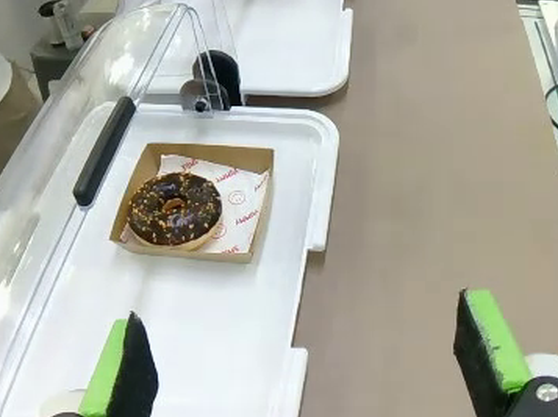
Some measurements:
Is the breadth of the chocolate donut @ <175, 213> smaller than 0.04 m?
nope
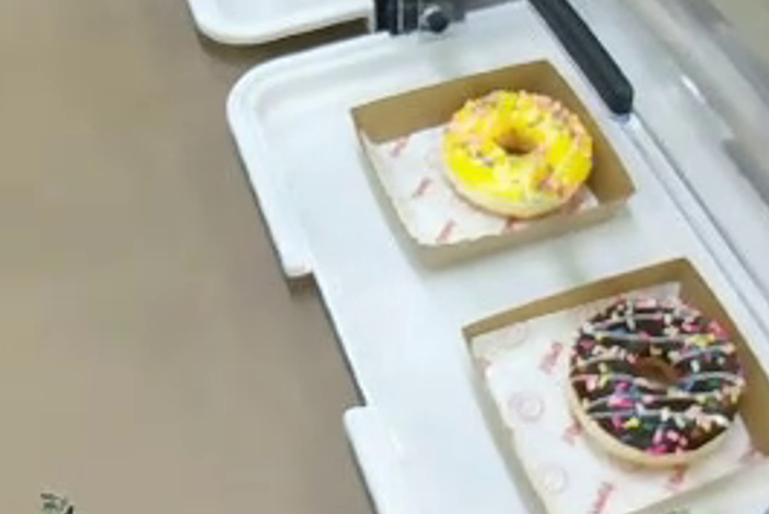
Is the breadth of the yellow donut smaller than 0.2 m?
yep
